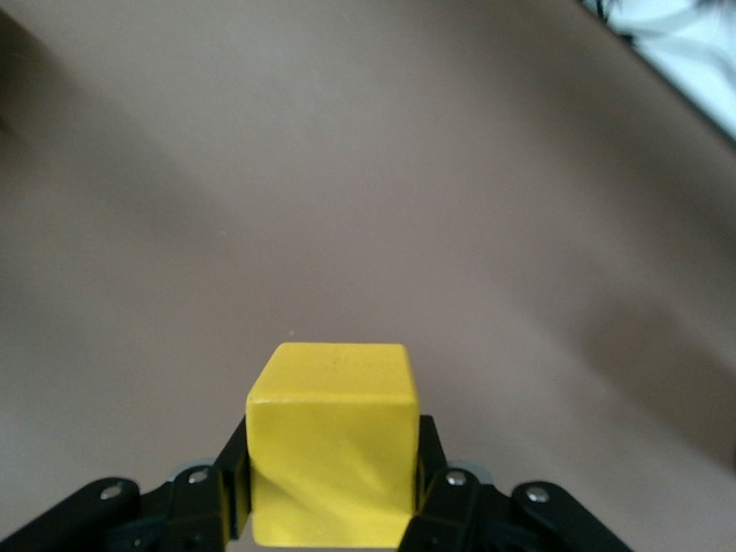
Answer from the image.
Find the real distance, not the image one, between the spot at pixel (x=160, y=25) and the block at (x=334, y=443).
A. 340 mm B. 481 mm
B
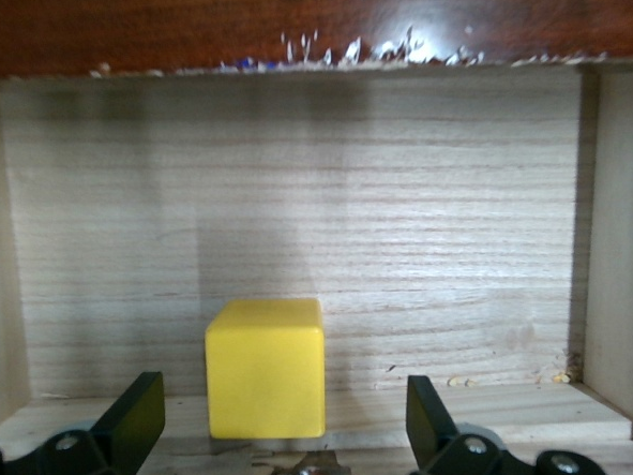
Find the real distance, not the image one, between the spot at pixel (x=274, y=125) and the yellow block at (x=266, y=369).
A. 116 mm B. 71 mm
A
